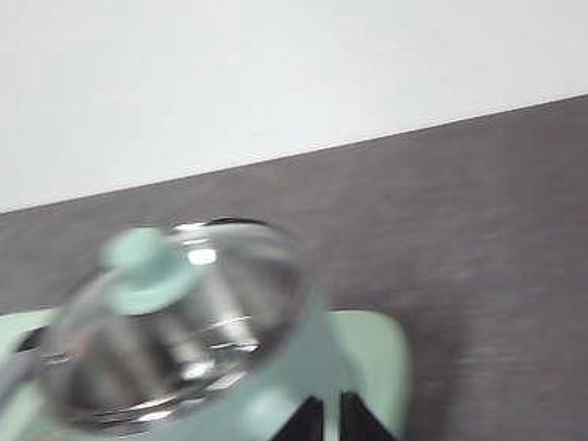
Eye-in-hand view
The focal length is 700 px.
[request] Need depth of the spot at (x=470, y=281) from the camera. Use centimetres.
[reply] 52.9 centimetres, roughly.
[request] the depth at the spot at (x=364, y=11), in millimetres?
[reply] Looks like 735 millimetres.
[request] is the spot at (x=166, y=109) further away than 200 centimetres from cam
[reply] Nope
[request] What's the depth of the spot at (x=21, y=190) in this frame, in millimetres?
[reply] Depth: 1008 millimetres.
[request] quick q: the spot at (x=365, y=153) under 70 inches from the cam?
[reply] Yep
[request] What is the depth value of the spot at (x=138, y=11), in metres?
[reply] Approximately 0.808 metres.
